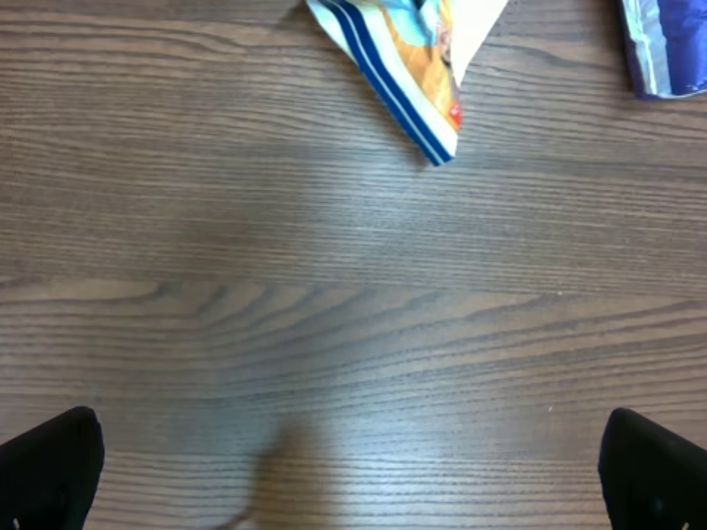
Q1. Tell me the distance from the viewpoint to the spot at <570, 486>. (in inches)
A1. 13.7

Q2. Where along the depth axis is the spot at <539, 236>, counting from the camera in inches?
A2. 12.6

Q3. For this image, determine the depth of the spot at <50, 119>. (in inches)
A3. 11.4

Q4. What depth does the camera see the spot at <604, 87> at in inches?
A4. 12.1

